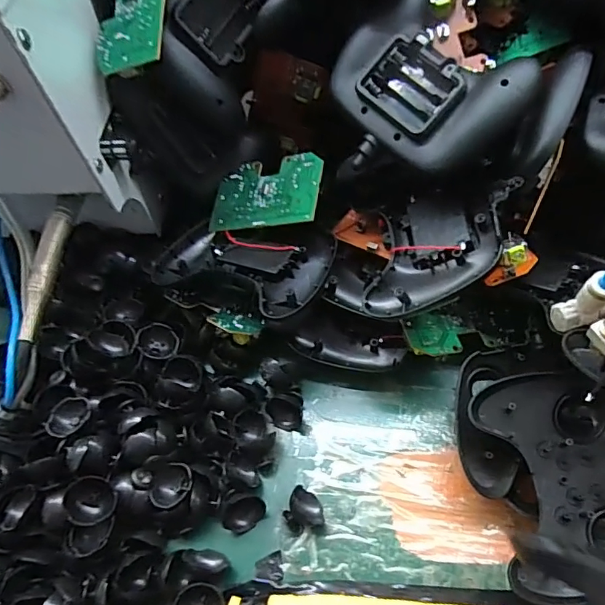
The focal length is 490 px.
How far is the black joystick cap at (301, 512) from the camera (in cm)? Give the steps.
Edges: (298, 484), (298, 534)
True span ≈ 3.1 cm
Apparent span = 534 - 484 = 50 px
Distance = focal length × true span / apparent span = 490 × 3.1 / 50 = 30.4 cm
